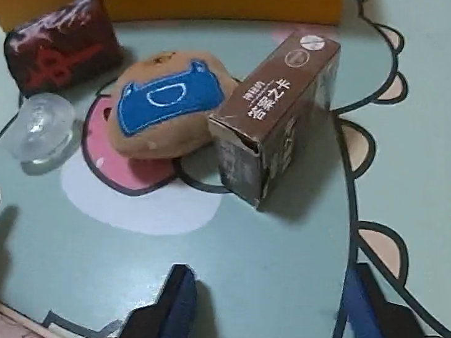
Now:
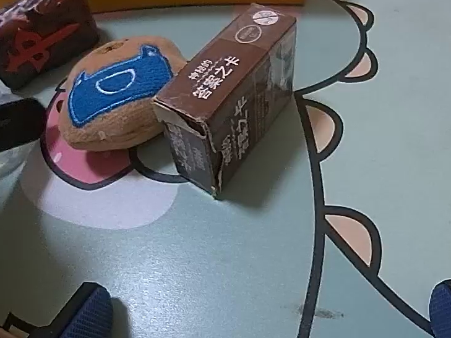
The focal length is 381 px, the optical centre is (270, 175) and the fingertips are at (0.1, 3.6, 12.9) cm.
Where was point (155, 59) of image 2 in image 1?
[204, 75]
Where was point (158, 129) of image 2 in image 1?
[205, 141]
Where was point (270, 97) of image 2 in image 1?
[312, 117]
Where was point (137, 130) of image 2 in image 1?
[185, 142]
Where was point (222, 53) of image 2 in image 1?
[273, 76]
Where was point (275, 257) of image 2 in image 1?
[311, 266]
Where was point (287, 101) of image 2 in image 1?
[324, 120]
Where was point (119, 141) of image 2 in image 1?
[167, 151]
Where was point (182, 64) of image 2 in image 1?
[233, 83]
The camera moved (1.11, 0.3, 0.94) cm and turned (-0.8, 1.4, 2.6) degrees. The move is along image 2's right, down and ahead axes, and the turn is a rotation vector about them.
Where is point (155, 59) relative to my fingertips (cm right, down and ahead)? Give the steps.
Same point in image 1: (204, 75)
Lens distortion: too large to triangulate
Estimated depth ≈ 12.8 cm
Right of the camera ≈ -4.1 cm
Down from the camera ≈ -4.2 cm
From the fingertips = (right, down, depth) - fingertips = (-4.1, -4.2, 12.8) - (0.1, 3.6, 12.9) = (-4.2, -7.8, -0.1) cm
Between the fingers? no
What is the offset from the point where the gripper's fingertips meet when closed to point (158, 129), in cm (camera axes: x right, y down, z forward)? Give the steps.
Same point in image 1: (205, 141)
Lens distortion: small
Without the rotation = (205, 141) rotated by (0.8, -1.4, -2.6) degrees = (194, 139)
Disparity in x = 194 - 158 = 36 px
Pixels from centre = 194 - 270 = -76 px
Depth = (focal length × move right - pixels from centre × move ahead) / disparity = (381 × 1.11 - (-76) × 0.94) / 36 = (422.91 - (-71.44)) / 36 = 494.35 / 36 = 13.7 cm
Right of the camera ≈ -4.2 cm
Down from the camera ≈ -1.7 cm
From the fingertips = (right, down, depth) - fingertips = (-4.2, -1.7, 13.7) - (0.1, 3.6, 12.9) = (-4.3, -5.3, 0.8) cm
Between the fingers? no
